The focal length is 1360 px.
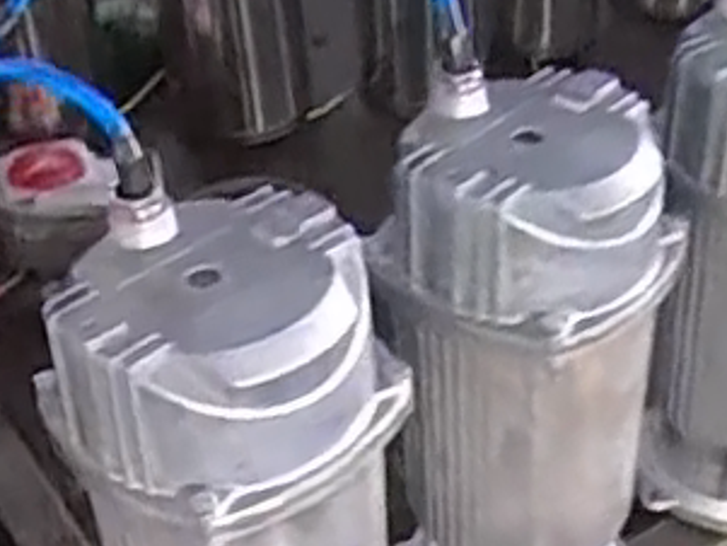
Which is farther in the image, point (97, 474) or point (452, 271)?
point (452, 271)

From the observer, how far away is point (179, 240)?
1.828 ft

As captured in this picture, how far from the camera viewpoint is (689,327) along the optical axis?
740mm

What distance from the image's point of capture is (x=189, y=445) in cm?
52.7

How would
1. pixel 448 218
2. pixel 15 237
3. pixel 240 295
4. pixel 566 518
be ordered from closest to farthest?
pixel 240 295, pixel 448 218, pixel 566 518, pixel 15 237

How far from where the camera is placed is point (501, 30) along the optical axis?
4.206 feet

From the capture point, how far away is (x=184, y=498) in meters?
0.51

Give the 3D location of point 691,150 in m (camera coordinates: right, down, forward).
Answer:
(0.162, -0.060, 0.662)

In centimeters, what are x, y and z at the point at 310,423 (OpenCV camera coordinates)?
(-2.1, 5.9, 52.9)

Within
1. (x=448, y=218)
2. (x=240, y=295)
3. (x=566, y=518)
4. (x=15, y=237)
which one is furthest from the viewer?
(x=15, y=237)

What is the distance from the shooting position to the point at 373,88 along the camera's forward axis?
4.049ft

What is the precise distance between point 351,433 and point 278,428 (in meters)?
0.03

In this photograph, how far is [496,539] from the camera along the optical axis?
2.286 feet

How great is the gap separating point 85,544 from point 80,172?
331 millimetres

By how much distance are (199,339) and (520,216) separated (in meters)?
0.15

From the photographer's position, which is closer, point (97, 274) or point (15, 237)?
point (97, 274)

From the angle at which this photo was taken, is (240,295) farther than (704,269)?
No

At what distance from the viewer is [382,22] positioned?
1224 millimetres

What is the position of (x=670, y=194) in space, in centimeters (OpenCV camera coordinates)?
(14.5, -3.7, 63.4)

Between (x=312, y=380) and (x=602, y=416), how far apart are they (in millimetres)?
183

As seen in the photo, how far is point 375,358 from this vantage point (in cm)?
56.3

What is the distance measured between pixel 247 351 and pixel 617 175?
0.600 ft

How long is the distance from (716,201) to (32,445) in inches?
18.94
